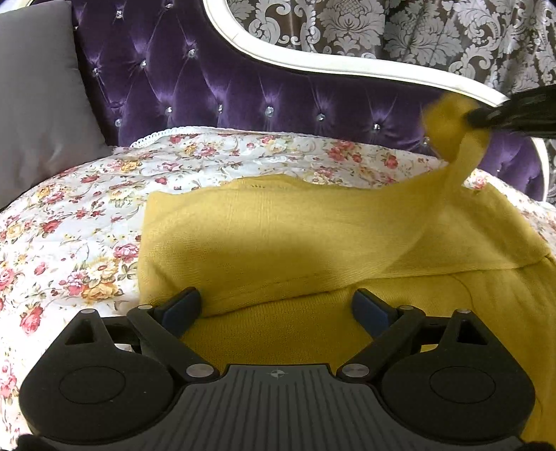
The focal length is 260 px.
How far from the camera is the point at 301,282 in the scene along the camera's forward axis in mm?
153

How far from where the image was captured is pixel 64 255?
0.534 feet

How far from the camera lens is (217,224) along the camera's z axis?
181 mm

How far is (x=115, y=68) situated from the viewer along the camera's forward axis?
1.209 ft

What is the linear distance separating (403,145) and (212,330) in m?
0.433

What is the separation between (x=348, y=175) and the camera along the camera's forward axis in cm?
31.2

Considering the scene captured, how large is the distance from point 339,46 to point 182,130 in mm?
332

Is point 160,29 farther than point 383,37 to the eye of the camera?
No

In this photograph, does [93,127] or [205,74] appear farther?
[205,74]

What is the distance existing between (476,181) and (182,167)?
45.5 cm

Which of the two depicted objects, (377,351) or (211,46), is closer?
(377,351)

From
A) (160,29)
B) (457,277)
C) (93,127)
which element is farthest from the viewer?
(160,29)

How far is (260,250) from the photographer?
0.552 feet

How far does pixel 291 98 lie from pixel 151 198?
324 mm

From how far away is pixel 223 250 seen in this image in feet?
0.545

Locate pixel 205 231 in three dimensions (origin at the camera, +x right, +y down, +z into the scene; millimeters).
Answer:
(-49, 4, 175)

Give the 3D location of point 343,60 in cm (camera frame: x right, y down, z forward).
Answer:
(12.1, -30.4, 40.7)

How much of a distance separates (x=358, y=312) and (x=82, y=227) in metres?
0.235

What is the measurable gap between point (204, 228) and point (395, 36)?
520 millimetres

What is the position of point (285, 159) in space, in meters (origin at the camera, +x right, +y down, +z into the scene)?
(0.010, -0.085, 0.335)

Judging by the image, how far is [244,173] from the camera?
0.296 m

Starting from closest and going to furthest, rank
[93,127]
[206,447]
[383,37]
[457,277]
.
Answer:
[206,447]
[457,277]
[93,127]
[383,37]

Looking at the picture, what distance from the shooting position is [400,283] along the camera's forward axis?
0.163 meters
